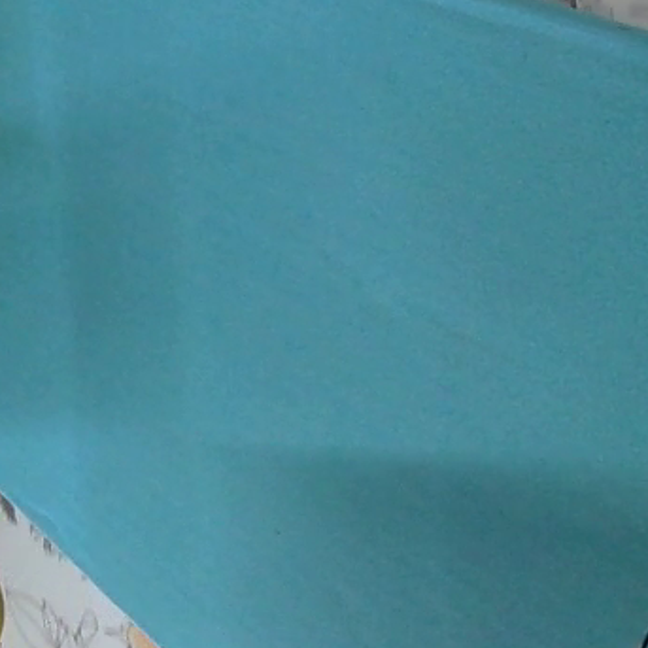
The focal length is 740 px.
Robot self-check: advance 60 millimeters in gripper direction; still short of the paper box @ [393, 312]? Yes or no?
no
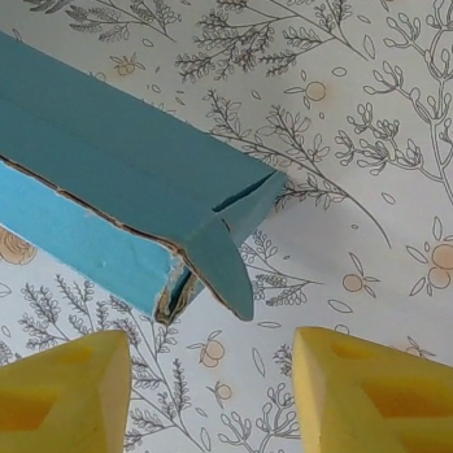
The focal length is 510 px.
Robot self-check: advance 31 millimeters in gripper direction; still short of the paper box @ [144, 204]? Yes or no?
no
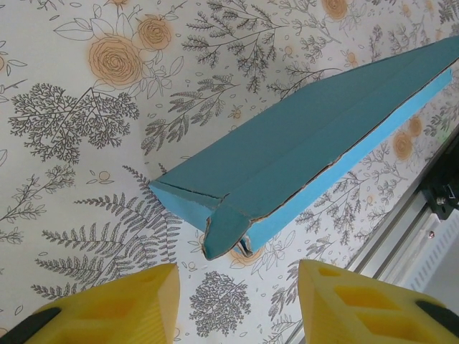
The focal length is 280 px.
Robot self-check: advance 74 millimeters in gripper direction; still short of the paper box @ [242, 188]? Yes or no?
no
